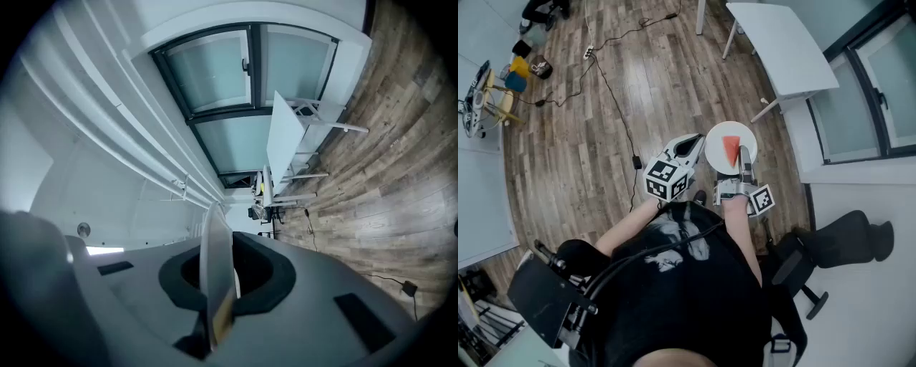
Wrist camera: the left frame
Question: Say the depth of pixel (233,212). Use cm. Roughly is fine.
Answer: Roughly 428 centimetres.

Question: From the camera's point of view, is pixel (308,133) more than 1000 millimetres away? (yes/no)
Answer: Yes.

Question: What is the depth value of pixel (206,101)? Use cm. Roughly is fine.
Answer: Close to 107 centimetres.

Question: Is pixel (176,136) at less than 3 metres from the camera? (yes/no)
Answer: Yes.

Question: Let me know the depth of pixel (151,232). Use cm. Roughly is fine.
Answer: About 203 centimetres from the camera.

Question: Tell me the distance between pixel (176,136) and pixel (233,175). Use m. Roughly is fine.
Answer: 1.74 metres or so.

